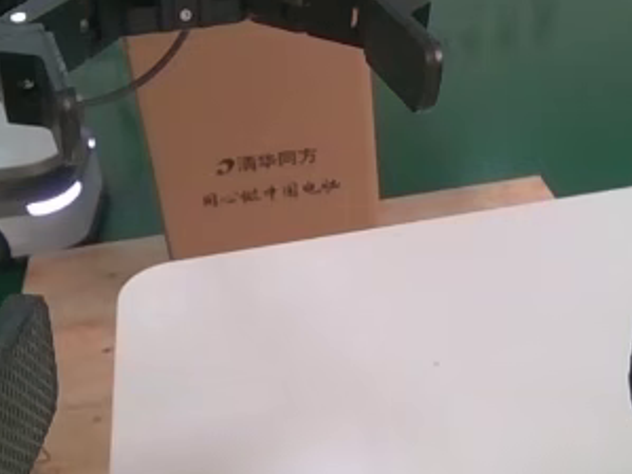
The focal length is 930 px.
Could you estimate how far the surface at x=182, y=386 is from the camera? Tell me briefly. 0.660 m.
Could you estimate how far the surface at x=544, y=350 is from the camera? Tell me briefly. 0.689 m.
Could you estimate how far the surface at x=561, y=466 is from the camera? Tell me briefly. 0.591 m.
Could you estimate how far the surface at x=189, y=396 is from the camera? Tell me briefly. 0.651 m.
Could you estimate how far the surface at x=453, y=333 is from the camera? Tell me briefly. 0.706 m.
